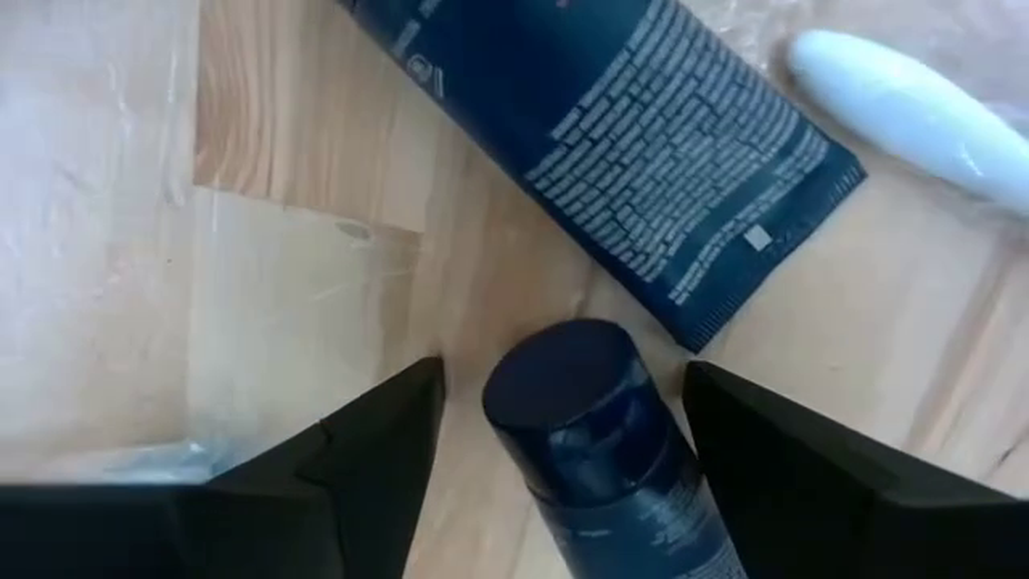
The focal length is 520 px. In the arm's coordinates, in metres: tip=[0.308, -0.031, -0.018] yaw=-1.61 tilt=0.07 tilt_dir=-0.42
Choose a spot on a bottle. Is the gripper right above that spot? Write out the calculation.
Bottle: at (576, 410)
Spot straight below the gripper: (564, 380)
Offset right in the picture ≈ -0.001 m
Offset up in the picture ≈ 0.007 m (measured in the arm's xy plane; from this camera angle, the point appears below the landing spot)
Picture right, in the arm's axes = (cos(yaw), sin(yaw)) = (cos(-1.61), sin(-1.61)) = (-0.039, -0.999)
Picture up, in the arm's axes = (-sin(yaw), cos(yaw)) = (0.999, -0.039)
Move = offset right × picture right + offset up × picture up = -0.001 × (-0.039, -0.999) + 0.007 × (0.999, -0.039) = (0.007, 0.001) m
New position = tip + move = (0.308, -0.031) + (0.007, 0.001) = (0.315, -0.030) m
Distance to move = √(0.007² + 0.001²) = 0.007 m
Lined up (within 0.02 m)? 0.007 < 0.02, so yes
